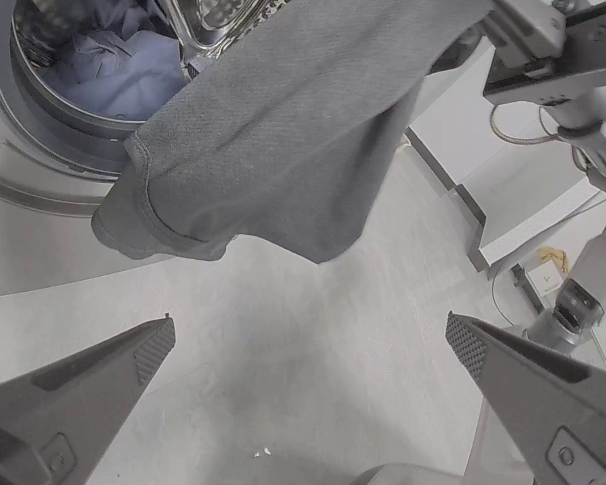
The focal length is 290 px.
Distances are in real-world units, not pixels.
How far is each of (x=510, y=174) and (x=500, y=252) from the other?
841 mm

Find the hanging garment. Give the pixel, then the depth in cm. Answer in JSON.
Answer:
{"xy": [306, 118], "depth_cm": 12.3}

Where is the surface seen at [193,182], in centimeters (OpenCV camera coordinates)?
(-5.5, -2.9, 13.8)

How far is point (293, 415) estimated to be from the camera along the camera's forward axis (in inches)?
23.28

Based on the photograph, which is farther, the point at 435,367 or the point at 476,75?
the point at 476,75

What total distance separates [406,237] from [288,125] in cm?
132.3

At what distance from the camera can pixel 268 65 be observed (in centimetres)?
11.3

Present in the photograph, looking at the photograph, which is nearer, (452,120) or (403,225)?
(403,225)

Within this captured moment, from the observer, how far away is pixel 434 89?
6.442 feet

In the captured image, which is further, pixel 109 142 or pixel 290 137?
pixel 109 142

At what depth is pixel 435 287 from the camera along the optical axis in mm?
1286

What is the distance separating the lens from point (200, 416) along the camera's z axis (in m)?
0.48

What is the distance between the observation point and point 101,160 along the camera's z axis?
0.803 feet

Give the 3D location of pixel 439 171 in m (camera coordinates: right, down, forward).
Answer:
(1.204, -0.588, 2.327)

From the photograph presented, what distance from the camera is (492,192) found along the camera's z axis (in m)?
2.19

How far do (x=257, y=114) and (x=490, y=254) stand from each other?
2050 millimetres

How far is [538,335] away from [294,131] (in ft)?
1.68

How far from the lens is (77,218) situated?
0.29 metres
